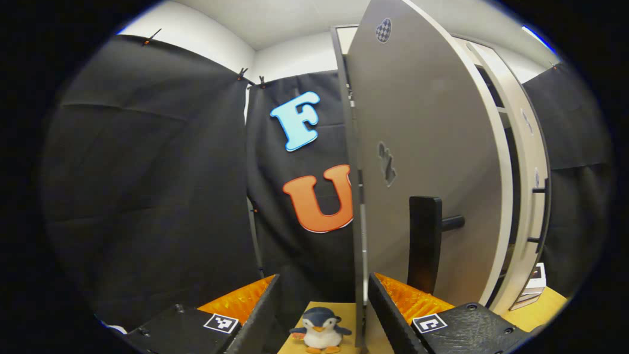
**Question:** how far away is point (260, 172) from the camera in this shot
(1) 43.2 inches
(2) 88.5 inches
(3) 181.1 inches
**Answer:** 1

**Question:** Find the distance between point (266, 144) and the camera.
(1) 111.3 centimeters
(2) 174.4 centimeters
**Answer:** 1

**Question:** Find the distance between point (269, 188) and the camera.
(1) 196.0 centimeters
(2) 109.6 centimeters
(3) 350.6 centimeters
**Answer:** 2

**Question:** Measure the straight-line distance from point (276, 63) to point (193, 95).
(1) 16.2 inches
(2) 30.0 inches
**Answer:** 2

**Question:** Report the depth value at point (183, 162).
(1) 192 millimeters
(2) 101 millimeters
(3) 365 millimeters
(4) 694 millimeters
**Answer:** 4

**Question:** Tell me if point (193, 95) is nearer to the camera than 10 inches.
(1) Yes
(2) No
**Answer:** 2

